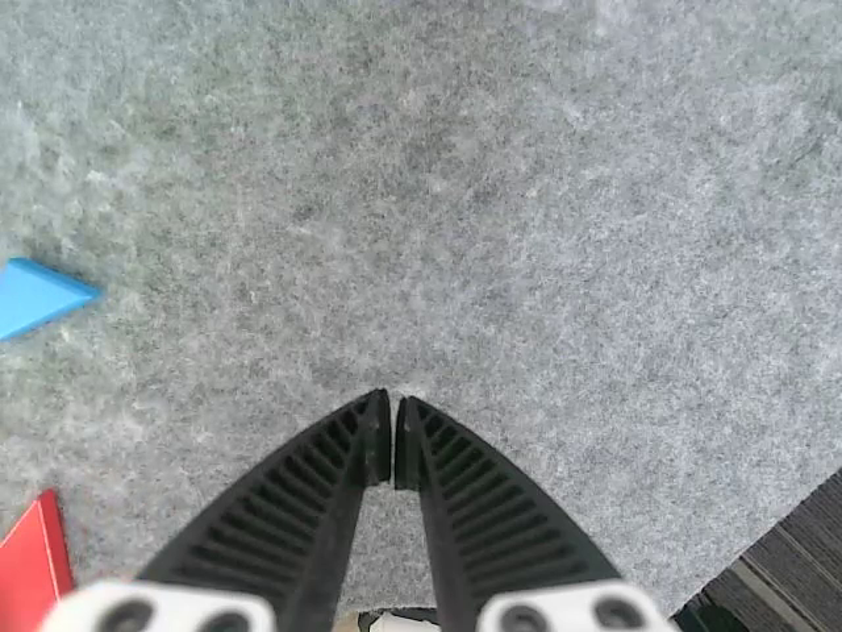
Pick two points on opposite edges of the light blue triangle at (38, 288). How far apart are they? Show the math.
Real span ~ 2.4 cm
Edges: (25, 258), (52, 319)
Span in the image = sqrt((52 - 25)**2 + (319 - 258)**2) = 67 px
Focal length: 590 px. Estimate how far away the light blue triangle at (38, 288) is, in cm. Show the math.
Depth = focal length * real span / span in the image = 590 * 2.4 / 67 = 21.1 cm
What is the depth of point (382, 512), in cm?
22.7
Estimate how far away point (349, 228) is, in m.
0.216
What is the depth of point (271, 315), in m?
0.220
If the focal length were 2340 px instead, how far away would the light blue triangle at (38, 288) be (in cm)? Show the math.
Depth = focal length * real span / span in the image = 2340 * 2.4 / 67 = 83.8 cm
